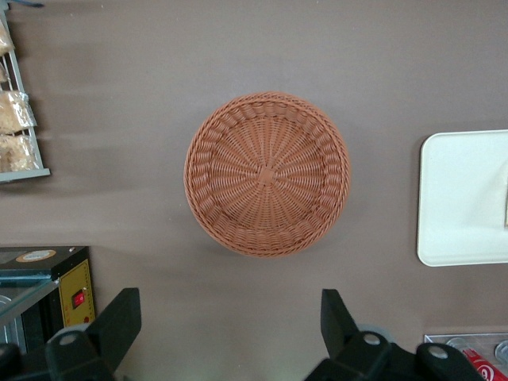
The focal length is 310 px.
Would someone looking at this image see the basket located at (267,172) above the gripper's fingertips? yes
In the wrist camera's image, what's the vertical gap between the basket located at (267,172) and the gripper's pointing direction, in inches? 0.9 inches up
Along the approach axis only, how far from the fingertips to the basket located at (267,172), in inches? roughly 16.9 inches
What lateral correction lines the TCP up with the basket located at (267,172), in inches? 1.4 inches right
